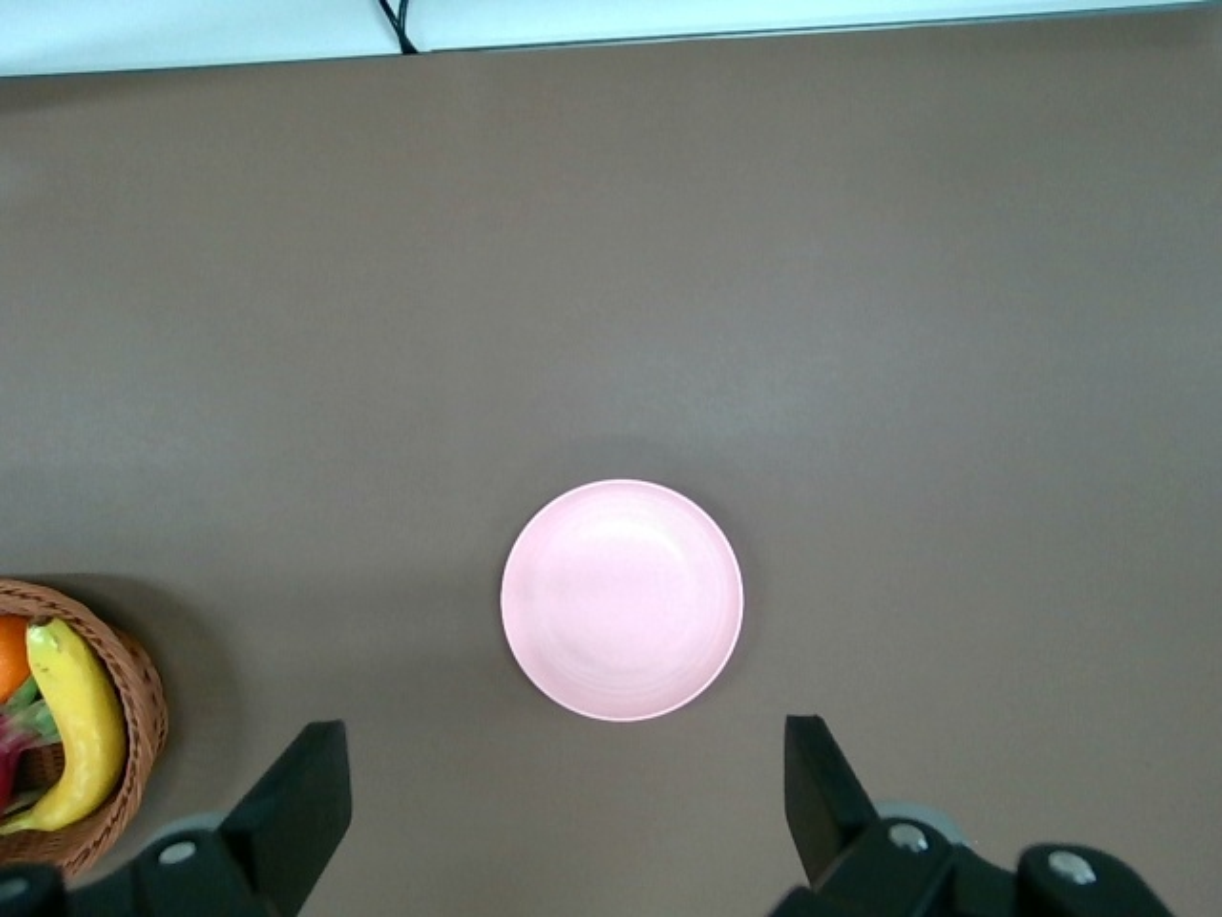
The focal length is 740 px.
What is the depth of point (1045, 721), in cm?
61.7
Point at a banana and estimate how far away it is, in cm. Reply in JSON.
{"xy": [79, 692], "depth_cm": 55.4}
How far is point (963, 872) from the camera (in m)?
0.099
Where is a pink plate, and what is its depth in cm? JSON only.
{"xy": [621, 591], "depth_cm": 61.5}
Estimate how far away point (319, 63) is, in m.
0.628
